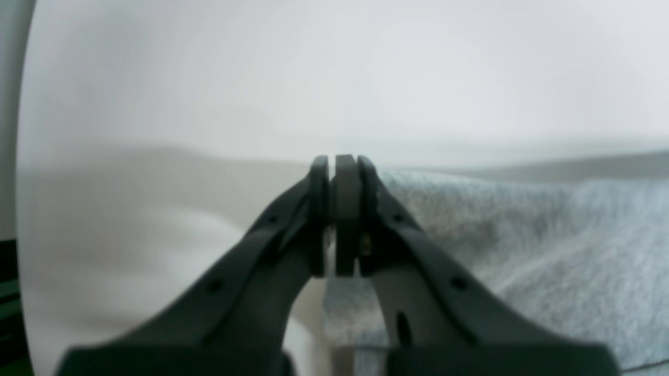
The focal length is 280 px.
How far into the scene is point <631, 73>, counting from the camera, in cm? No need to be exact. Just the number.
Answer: 18
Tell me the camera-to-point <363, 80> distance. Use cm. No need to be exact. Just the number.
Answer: 20
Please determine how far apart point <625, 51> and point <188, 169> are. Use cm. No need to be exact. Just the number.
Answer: 31
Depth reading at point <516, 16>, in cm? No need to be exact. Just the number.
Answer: 19
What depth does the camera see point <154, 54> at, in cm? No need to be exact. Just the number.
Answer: 22
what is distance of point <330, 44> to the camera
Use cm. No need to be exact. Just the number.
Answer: 20
